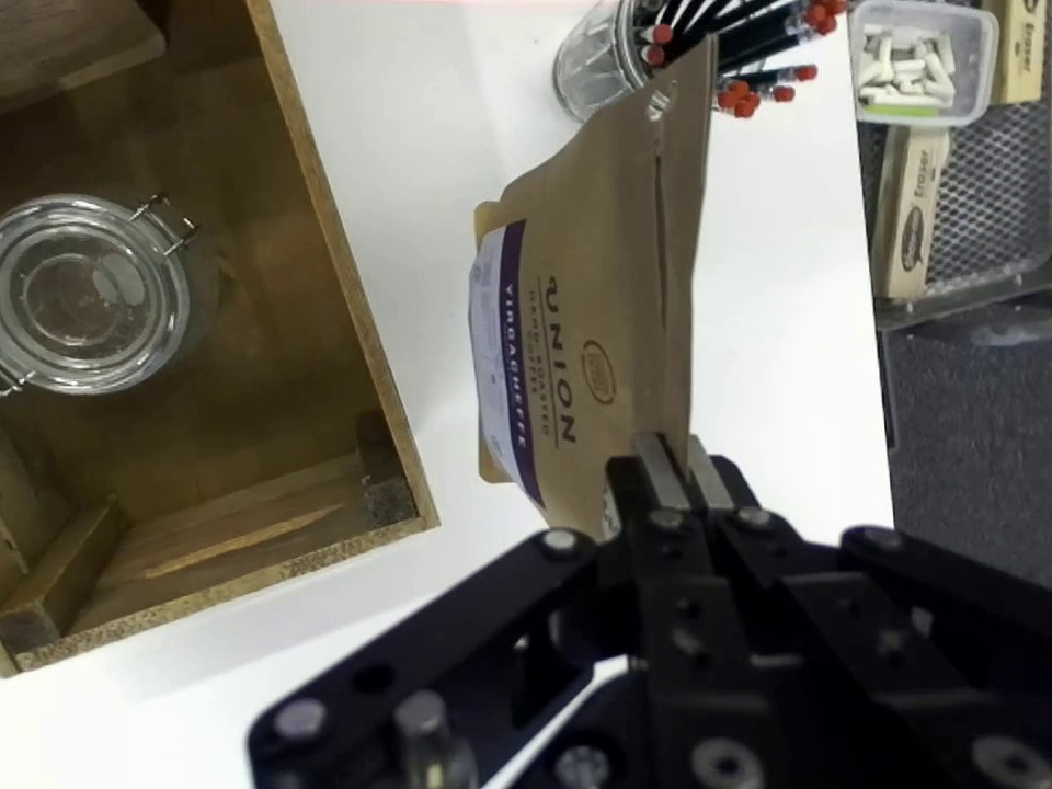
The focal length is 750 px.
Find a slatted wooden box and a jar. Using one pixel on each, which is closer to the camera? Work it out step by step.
Slatted wooden box: pixel (110, 511), depth ≈ 46.1 cm
Jar: pixel (90, 288), depth ≈ 35.7 cm
Comparison: 35.7 < 46.1
Closer to the camera: jar
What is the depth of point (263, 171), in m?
0.455
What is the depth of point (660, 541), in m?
0.120
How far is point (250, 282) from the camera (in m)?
0.470
